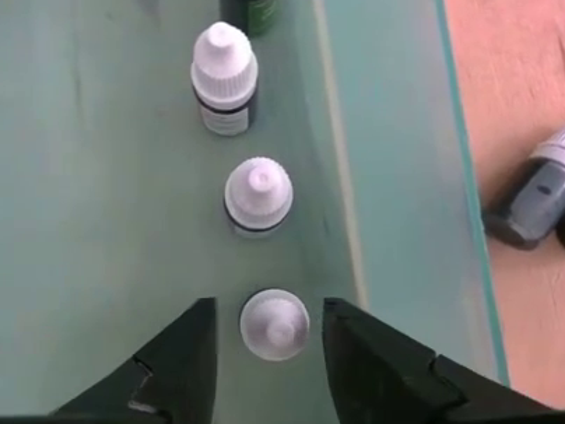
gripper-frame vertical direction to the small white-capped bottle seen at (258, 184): up
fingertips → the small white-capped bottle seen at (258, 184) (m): 0.03
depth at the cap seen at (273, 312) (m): 0.11
